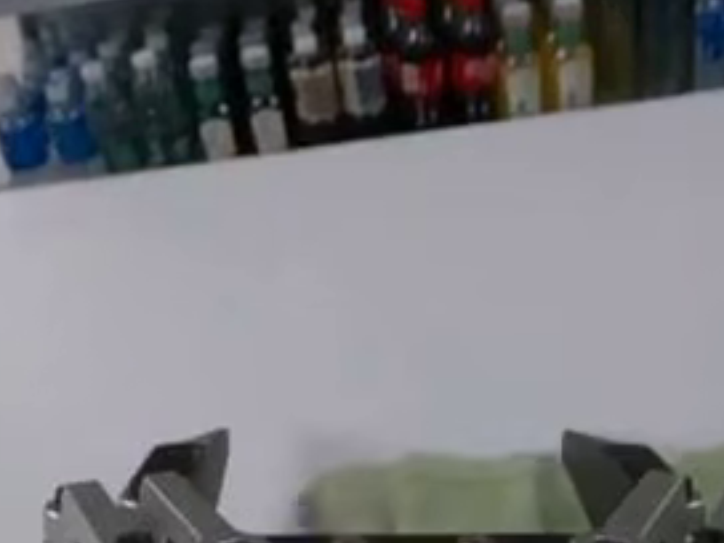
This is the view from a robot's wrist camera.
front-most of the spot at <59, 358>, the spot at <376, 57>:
spot at <59, 358>
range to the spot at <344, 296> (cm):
32.0
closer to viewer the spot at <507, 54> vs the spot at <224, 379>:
spot at <224, 379>
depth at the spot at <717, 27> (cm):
115.8
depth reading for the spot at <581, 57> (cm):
118.3
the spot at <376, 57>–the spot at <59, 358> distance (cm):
92.5
